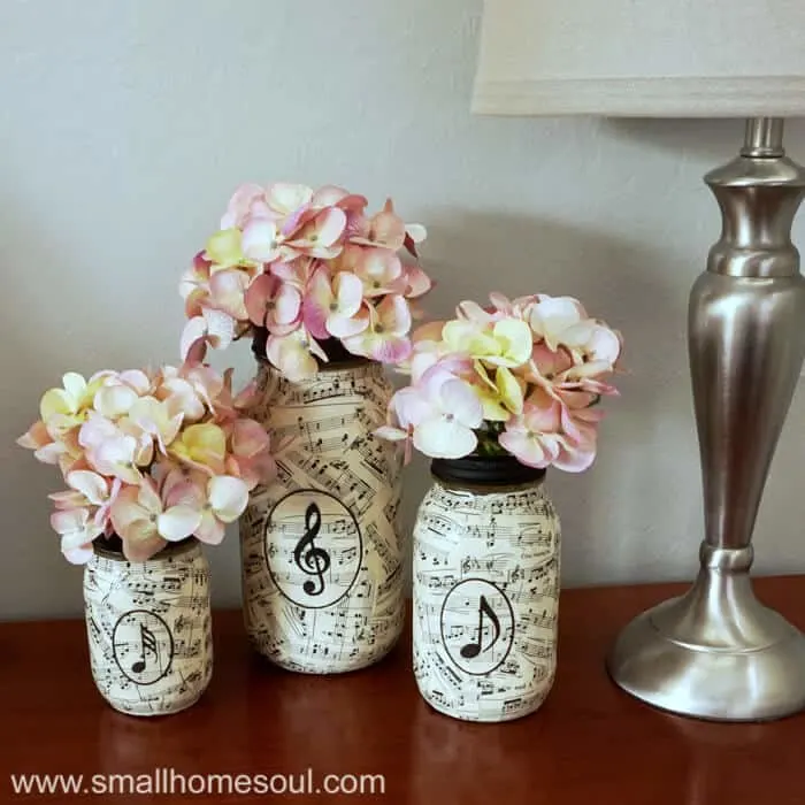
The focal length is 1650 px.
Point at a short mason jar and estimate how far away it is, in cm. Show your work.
Pixel: (487, 590)
Opposite edges: (484, 719), (487, 459)
Size in the image = √((487 − 484)² + (719 − 459)²) = 260 px
True size ≈ 14.3 cm
Distance = focal length × true size ÷ size in the image = 1650 × 14.3 ÷ 260 = 90.8 cm
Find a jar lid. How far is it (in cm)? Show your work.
Pixel: (485, 470)
Opposite edges: (430, 468), (544, 474)
Size in the image = √((544 − 430)² + (474 − 468)²) = 114 px
True size ≈ 6.2 cm
Distance = focal length × true size ÷ size in the image = 1650 × 6.2 ÷ 114 = 89.7 cm
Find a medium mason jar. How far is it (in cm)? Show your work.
Pixel: (326, 522)
Opposite edges: (321, 672), (328, 363)
Size in the image = √((328 − 321)² + (672 − 363)²) = 309 px
True size ≈ 17.9 cm
Distance = focal length × true size ÷ size in the image = 1650 × 17.9 ÷ 309 = 95.6 cm
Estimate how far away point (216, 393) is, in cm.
90.0
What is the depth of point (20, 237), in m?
1.012
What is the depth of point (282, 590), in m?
0.961
